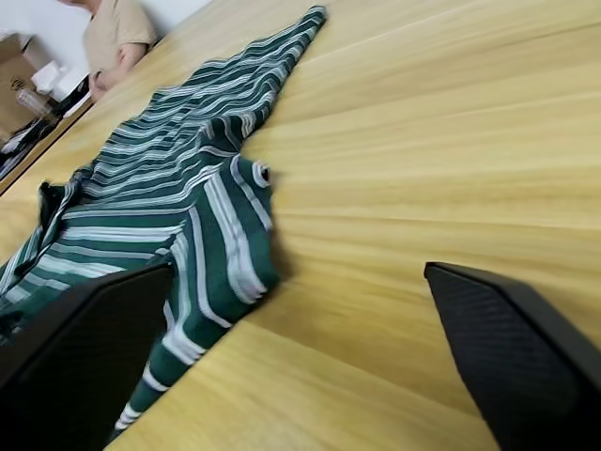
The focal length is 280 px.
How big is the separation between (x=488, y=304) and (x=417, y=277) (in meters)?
0.042

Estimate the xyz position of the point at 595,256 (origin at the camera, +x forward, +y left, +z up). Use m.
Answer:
(0.083, -0.087, -0.004)

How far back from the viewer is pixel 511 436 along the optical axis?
0.197ft

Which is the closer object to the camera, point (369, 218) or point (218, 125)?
point (369, 218)

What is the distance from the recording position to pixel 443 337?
9.2 centimetres

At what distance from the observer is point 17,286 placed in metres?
0.282

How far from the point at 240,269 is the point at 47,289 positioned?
21.4cm

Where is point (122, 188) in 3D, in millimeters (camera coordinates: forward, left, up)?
(285, 177, 56)

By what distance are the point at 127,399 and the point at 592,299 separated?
128 millimetres

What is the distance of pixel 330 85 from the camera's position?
0.689 feet

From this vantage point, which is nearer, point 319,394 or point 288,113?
point 319,394

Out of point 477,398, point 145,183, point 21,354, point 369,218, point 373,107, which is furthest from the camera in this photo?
point 145,183

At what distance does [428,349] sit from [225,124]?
0.202 metres

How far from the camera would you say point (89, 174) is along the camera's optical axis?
0.350 metres

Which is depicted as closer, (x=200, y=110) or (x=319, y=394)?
(x=319, y=394)

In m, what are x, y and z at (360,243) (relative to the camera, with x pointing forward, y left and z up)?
(0.128, -0.027, 0.000)

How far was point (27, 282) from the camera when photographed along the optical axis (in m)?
0.274

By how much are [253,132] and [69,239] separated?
0.213 metres

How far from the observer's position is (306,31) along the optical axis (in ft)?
0.888

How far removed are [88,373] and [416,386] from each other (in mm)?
87

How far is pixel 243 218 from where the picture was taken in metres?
0.158

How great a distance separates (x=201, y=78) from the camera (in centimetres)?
37.4

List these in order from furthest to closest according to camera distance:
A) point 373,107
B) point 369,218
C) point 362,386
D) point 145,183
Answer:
point 145,183, point 373,107, point 369,218, point 362,386
